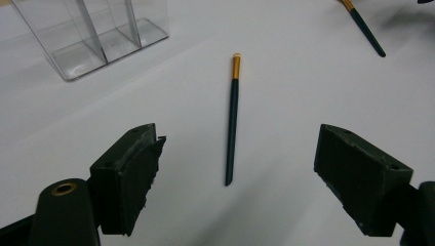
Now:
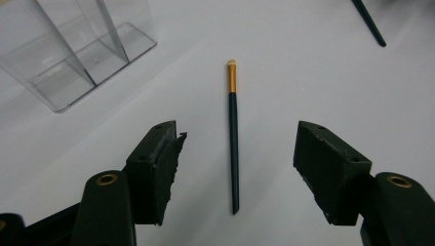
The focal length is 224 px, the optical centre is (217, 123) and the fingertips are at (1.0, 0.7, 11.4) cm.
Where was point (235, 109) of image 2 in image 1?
[237, 93]
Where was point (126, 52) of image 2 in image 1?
[140, 40]
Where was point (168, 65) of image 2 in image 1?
[177, 54]
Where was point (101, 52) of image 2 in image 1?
[116, 38]
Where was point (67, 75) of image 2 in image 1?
[83, 52]
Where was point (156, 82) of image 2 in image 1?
[164, 67]
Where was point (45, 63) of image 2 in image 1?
[66, 41]
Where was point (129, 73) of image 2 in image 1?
[140, 56]
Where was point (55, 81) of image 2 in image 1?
[72, 56]
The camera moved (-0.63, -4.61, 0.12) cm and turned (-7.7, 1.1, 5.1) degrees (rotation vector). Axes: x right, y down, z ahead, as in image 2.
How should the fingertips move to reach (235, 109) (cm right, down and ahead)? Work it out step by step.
In image 1: (237, 93)
Lens distortion: small
With the camera's turn undone = (237, 93) rotated by (7.7, -1.1, -5.1) degrees = (229, 60)
Shift in y = 60 − 109 = -49 px
Pixels from centre = 60 − 123 = -63 px
Depth = (focal length × move down − pixels from centre × move ahead) ÷ shift = (224 × (-4.61) − (-63) × 0.12) ÷ (-49) = (-1032.64 − (-7.56)) ÷ (-49) = -1025.08 ÷ (-49) = 20.9 cm
Right of the camera = (x − centre x) × depth ÷ focal length = (235 − 217) × 20.9 ÷ 224 = 1.7 cm
Down from the camera = (y − centre y) × depth ÷ focal length = (109 − 123) × 20.9 ÷ 224 = -1.3 cm
Offset = (right, down, depth) − fingertips = (1.7, -1.3, 20.9) − (1.0, 0.7, 11.4) = (0.7, -2.0, 9.5) cm
Is that point where the fingertips would close? no
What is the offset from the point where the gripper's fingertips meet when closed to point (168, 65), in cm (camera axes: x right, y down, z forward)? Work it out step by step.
In image 1: (177, 54)
Lens distortion: small
With the camera's turn undone = (177, 54) rotated by (7.7, -1.1, -5.1) degrees = (163, 23)
Shift in y = 23 − 65 = -42 px
Pixels from centre = 23 − 123 = -100 px
Depth = (focal length × move down − pixels from centre × move ahead) ÷ shift = (224 × (-4.61) − (-100) × 0.12) ÷ (-42) = (-1032.64 − (-12)) ÷ (-42) = -1020.64 ÷ (-42) = 24.3 cm
Right of the camera = (x − centre x) × depth ÷ focal length = (168 − 217) × 24.3 ÷ 224 = -5.3 cm
Down from the camera = (y − centre y) × depth ÷ focal length = (65 − 123) × 24.3 ÷ 224 = -6.3 cm
Offset = (right, down, depth) − fingertips = (-5.3, -6.3, 24.3) − (1.0, 0.7, 11.4) = (-6.3, -7.0, 12.9) cm
Is that point where the fingertips would close? no
